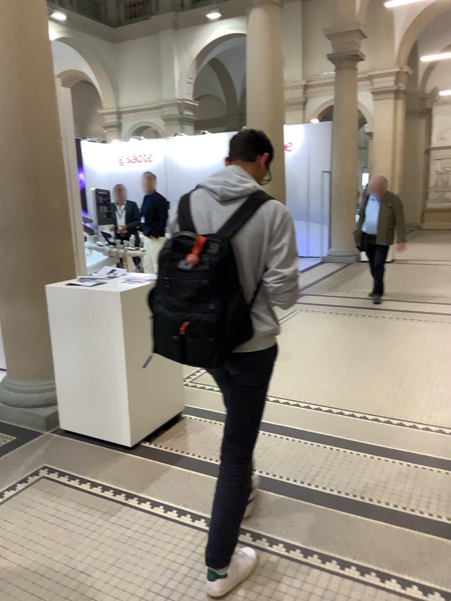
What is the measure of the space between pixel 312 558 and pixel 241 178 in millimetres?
1592

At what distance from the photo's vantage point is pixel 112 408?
3064mm

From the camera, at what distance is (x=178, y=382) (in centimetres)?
348

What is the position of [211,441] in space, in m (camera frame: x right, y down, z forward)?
(-0.10, 0.90, 3.17)

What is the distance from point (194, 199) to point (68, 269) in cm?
198

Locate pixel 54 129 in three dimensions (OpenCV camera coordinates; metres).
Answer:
(-1.14, -1.12, 3.31)

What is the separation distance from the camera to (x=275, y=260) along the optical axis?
5.67ft

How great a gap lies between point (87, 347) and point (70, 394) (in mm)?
379

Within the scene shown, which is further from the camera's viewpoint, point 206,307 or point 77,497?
point 77,497

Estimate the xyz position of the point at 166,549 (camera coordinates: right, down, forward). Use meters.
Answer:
(-0.26, 1.10, 2.18)

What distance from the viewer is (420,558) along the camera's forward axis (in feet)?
6.82

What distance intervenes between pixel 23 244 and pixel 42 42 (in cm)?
129

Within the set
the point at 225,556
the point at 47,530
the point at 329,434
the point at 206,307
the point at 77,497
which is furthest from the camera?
the point at 329,434

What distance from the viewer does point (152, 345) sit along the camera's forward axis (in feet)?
5.68

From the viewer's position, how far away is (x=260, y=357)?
72.1 inches

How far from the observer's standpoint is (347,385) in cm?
398

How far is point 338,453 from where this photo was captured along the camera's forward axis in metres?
2.94

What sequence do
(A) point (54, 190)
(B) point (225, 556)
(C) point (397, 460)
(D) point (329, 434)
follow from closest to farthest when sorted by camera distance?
(B) point (225, 556) < (C) point (397, 460) < (D) point (329, 434) < (A) point (54, 190)

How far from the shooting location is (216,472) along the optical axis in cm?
261

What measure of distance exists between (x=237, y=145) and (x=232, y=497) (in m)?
1.35

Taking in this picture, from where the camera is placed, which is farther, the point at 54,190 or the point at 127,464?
the point at 54,190

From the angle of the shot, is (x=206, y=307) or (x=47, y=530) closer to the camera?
(x=206, y=307)

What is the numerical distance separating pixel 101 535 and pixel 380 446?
1675mm
